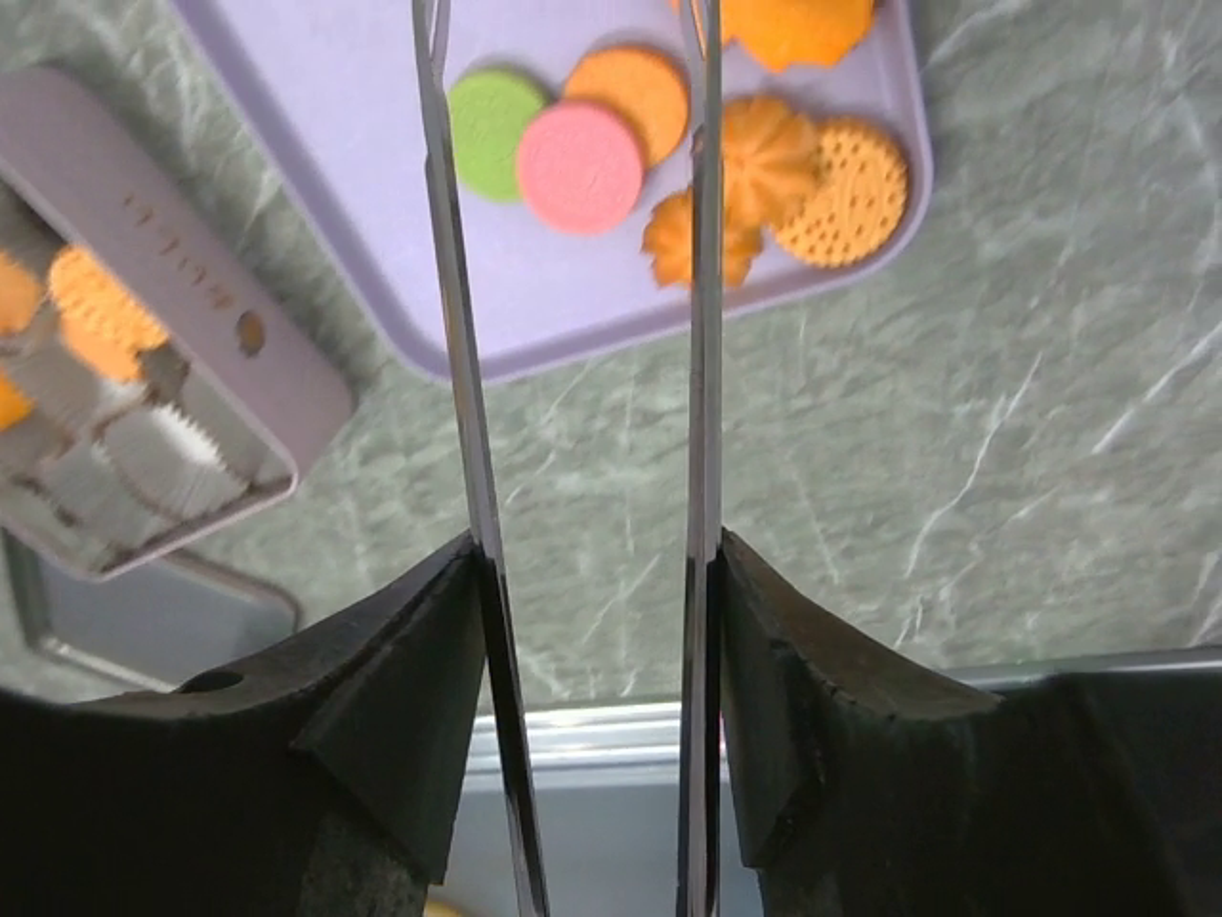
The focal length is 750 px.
Prompt: Which is nearer to us in this shot, the square silver compartmented tin at (239, 392) or the pink cookie at (579, 153)? Reply in plain English.
Response: The pink cookie sits closer.

Prompt: what depth is the tray at (316, 71) at
Round it. Reply in plain English.
Response: 26 cm.

Prompt: How wide is the pink cookie at (579, 153), so I know how far to open the claw? Round it. Reply in plain English.
Response: Around 4 cm across.

